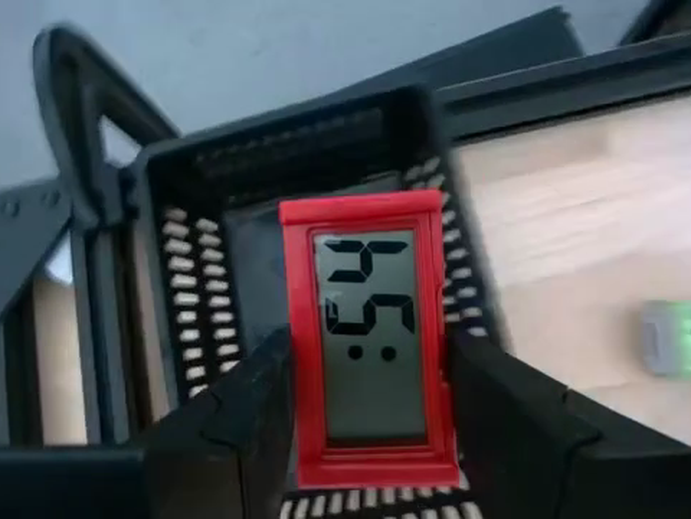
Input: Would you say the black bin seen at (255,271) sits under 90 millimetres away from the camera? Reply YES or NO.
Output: NO
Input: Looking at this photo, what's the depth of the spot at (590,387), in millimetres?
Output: 190 millimetres from the camera.
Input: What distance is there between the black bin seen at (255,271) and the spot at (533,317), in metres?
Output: Just about 0.12 metres.
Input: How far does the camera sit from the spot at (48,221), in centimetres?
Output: Roughly 20 centimetres.
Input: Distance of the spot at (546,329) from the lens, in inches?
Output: I'd estimate 8 inches.
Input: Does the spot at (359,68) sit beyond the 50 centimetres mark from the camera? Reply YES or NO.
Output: YES
